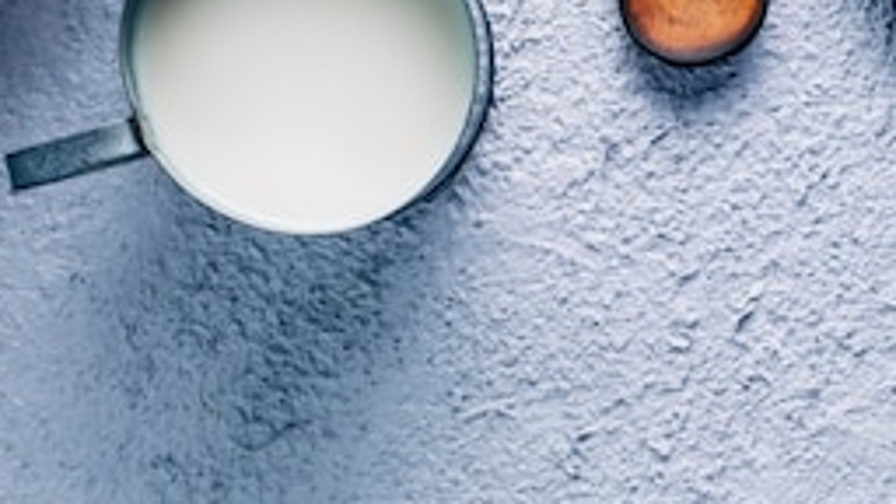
How far away from the viewer does the cup handle at (75, 155) sit? No need to be exact.
=> Around 73 cm.
